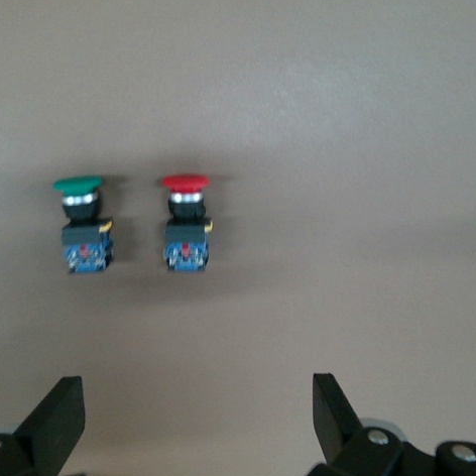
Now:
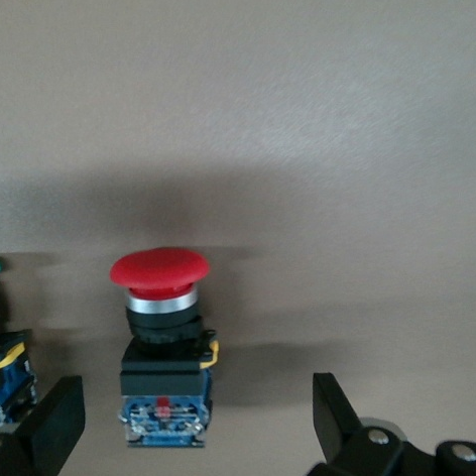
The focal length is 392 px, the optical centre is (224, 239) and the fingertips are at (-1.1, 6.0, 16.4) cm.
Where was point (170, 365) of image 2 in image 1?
[189, 228]
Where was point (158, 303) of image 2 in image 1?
[184, 195]
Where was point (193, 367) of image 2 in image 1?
[200, 229]
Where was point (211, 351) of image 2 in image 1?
[209, 223]
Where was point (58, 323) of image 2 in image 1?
[127, 213]
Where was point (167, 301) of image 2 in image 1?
[188, 194]
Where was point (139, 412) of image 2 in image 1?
[173, 252]
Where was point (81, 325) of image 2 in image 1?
[140, 214]
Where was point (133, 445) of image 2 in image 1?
[169, 270]
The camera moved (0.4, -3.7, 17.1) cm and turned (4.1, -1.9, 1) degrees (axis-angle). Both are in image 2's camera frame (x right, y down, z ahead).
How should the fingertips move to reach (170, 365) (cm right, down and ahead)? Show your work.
Match in image 1: (189, 228)
Lens distortion: small
Corrected for the turn = (189, 228) rotated by (-4.1, 1.9, -1) degrees = (202, 257)
Shift in y = 257 - 365 = -108 px
Pixels from centre = 257 - 239 = 18 px
Depth = (focal length · move down - pixels from centre · move ahead) / shift = (392 · (-3.7) - 18 · 17.1) / (-108) = (-1450.4 - 307.8) / (-108) = -1758.2 / (-108) = 16.3 cm
Right of the camera = (x - centre x) · depth / focal length = (170 - 224) · 16.3 / 392 = -2.2 cm
Down from the camera = (y - centre y) · depth / focal length = (365 - 239) · 16.3 / 392 = 5.2 cm
From the fingertips = (right, down, depth) - fingertips = (-2.2, 5.2, 16.3) - (-1.1, 6.0, 16.4) = (-1.1, -0.8, -0.1) cm
If I closed now, would that point be between the fingertips? yes
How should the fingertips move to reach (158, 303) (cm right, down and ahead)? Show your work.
Match in image 1: (184, 195)
Lens distortion: small
Corrected for the turn = (184, 195) rotated by (-4.1, 1.9, -1) degrees = (197, 224)
Shift in y = 224 - 303 = -79 px
Pixels from centre = 224 - 239 = -15 px
Depth = (focal length · move down - pixels from centre · move ahead) / shift = (392 · (-3.7) - (-15) · 17.1) / (-79) = (-1450.4 - (-256.5)) / (-79) = -1193.9 / (-79) = 15.1 cm
Right of the camera = (x - centre x) · depth / focal length = (158 - 224) · 15.1 / 392 = -2.5 cm
Down from the camera = (y - centre y) · depth / focal length = (303 - 239) · 15.1 / 392 = 2.5 cm
From the fingertips = (right, down, depth) - fingertips = (-2.5, 2.5, 15.1) - (-1.1, 6.0, 16.4) = (-1.4, -3.5, -1.3) cm
If I closed now, would that point be between the fingertips? no
